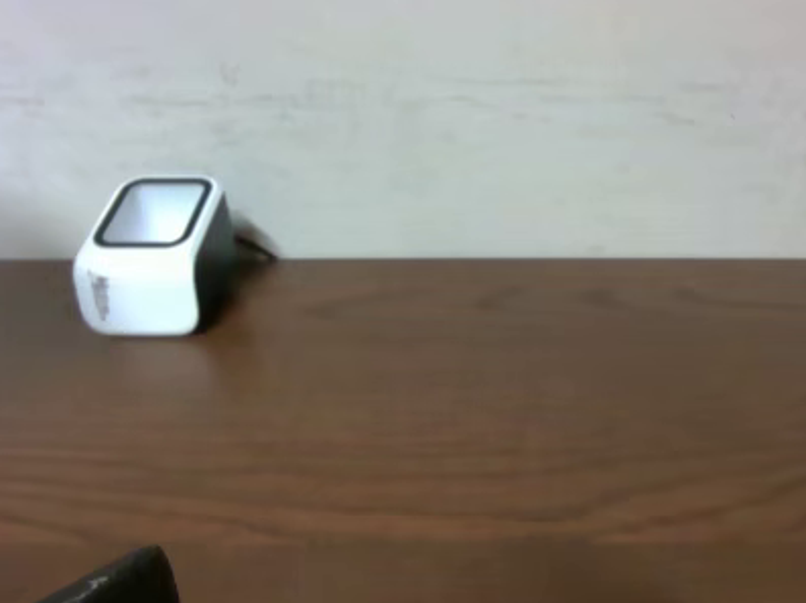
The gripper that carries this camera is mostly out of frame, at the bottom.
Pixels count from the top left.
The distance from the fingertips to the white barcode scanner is 0.45 m.
